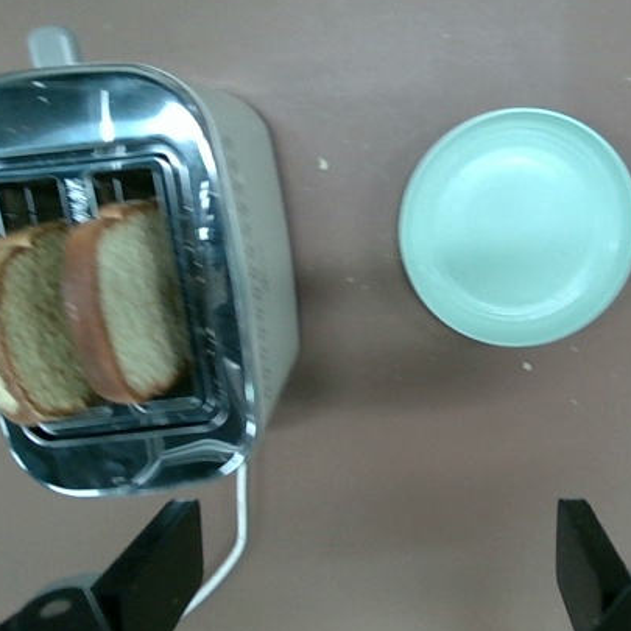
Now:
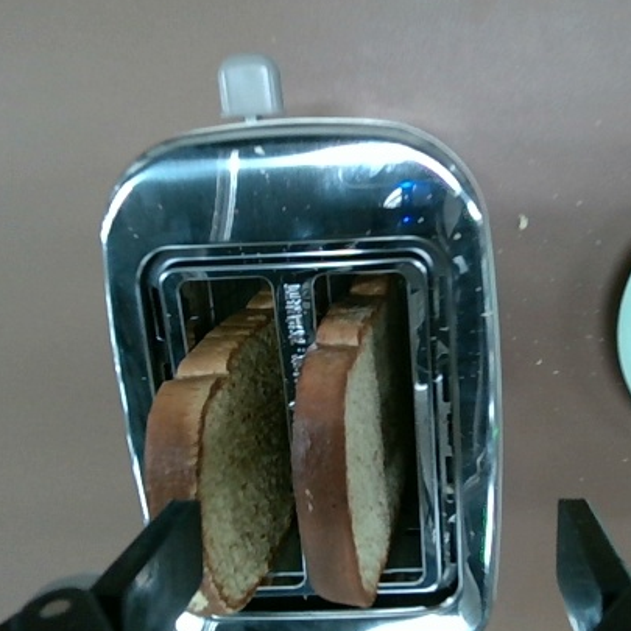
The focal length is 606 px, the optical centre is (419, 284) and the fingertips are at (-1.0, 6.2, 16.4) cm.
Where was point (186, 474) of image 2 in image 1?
out of view
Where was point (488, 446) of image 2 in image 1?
[235, 294]
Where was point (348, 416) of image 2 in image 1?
[103, 258]
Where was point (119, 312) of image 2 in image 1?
out of view
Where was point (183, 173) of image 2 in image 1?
out of view
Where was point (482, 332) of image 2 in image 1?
[214, 208]
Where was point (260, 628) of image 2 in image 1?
[81, 450]
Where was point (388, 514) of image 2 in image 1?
[173, 358]
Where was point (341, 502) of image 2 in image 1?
[97, 314]
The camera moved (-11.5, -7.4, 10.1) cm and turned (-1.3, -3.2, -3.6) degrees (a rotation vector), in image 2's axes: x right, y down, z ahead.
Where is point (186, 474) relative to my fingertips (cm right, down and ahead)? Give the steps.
Match in image 1: out of view, so can't triangulate
Depth ≈ 20.3 cm
Right of the camera = (x - centre x) * depth / focal length = (186 - 419) * 20.3 / 606 = -7.8 cm
Down from the camera = (y - centre y) * depth / focal length = (474 - 284) * 20.3 / 606 = 6.4 cm
From the fingertips = (right, down, depth) - fingertips = (-7.8, 6.4, 20.3) - (-1.0, 6.2, 16.4) = (-6.8, 0.2, 3.9) cm
If I closed now, would that point be between the fingertips? no
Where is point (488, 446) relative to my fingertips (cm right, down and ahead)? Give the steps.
Match in image 1: (235, 294)
Lens distortion: small
Without the rotation = (235, 294) rotated by (1.3, 3.2, 3.6) degrees = (272, 270)
Disparity in x = 272 - 488 = -216 px
Pixels from centre = 272 - 419 = -147 px
Depth = (focal length * move right - pixels from centre * move ahead) / disparity = (606 * (-11.5) - (-147) * 10.1) / (-216) = (-6969 - (-1484.7)) / (-216) = -5484.3 / (-216) = 25.4 cm
Right of the camera = (x - centre x) * depth / focal length = (488 - 419) * 25.4 / 606 = 2.9 cm
Down from the camera = (y - centre y) * depth / focal length = (446 - 284) * 25.4 / 606 = 6.8 cm
From the fingertips = (right, down, depth) - fingertips = (2.9, 6.8, 25.4) - (-1.0, 6.2, 16.4) = (3.9, 0.6, 9.0) cm
If I closed now, would that point be between the fingertips? no
